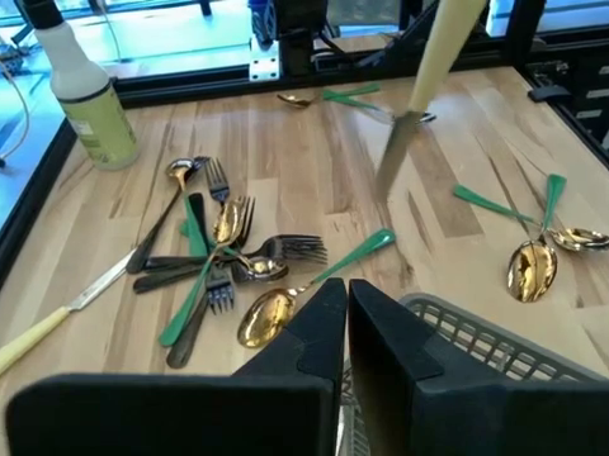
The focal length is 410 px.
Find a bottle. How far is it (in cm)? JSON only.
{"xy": [84, 93], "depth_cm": 52.7}
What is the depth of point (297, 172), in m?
0.58
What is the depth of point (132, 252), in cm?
49.6
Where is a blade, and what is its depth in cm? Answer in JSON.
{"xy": [95, 289], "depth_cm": 45.9}
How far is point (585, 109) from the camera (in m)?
0.84
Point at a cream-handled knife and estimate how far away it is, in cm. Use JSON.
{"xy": [459, 18], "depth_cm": 18.9}
